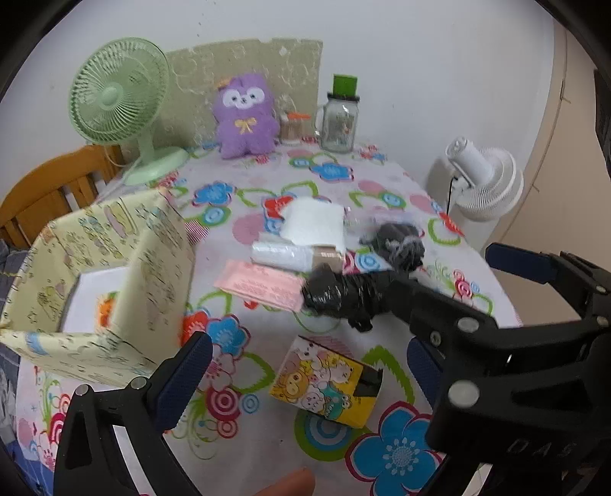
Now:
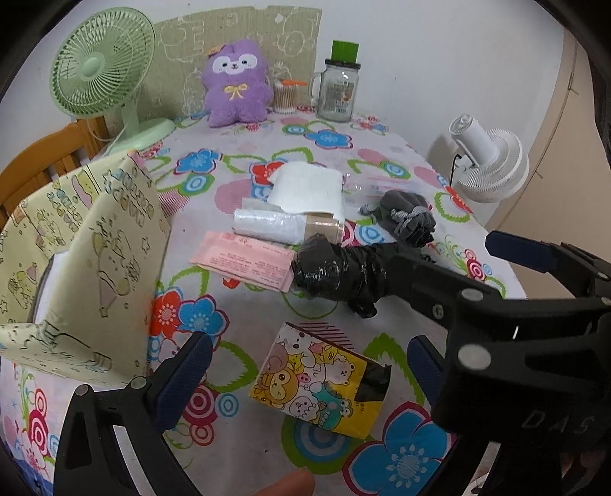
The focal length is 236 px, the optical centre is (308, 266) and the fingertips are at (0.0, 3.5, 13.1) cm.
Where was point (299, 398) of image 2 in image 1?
[309, 394]
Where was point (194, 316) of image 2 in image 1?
[220, 332]
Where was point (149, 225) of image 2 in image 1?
[180, 255]
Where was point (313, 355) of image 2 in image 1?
[320, 360]
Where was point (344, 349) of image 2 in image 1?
[345, 356]
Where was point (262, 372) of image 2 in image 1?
[280, 374]
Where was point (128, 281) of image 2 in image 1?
[167, 301]
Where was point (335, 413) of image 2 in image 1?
[338, 405]
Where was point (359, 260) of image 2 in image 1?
[357, 285]
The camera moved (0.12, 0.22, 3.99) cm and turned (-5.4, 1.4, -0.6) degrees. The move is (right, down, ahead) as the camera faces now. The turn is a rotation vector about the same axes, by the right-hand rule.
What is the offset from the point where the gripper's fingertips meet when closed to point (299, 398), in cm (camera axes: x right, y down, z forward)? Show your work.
In image 1: (309, 394)
Lens distortion: large, but it mostly cancels out here
With the camera's turn undone = (309, 394) rotated by (5.4, -1.4, 0.6) degrees = (302, 367)
Disparity in y = 367 - 398 = -31 px
Pixels from centre = 367 - 266 = 101 px
Depth = (focal length * move down - pixels from centre * move ahead) / disparity = (236 * 0.22 - 101 * 3.99) / (-31) = (51.92 - 402.99) / (-31) = -351.07 / (-31) = 11.3 cm
Right of the camera ~ -0.4 cm
Down from the camera ~ 7.1 cm
Offset = (right, down, depth) - fingertips = (-0.4, 7.1, 11.3) - (0.0, 3.5, 13.1) = (-0.4, 3.6, -1.8) cm
Is that point where the fingertips would close? no
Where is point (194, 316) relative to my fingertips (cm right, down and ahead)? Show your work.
In image 1: (220, 332)
Lens distortion: too large to triangulate
Depth ~ 16.1 cm
Right of the camera ~ -8.6 cm
Down from the camera ~ 3.8 cm
Offset = (right, down, depth) - fingertips = (-8.6, 3.8, 16.1) - (0.0, 3.5, 13.1) = (-8.6, 0.3, 3.0) cm
Is that point where the fingertips would close? no
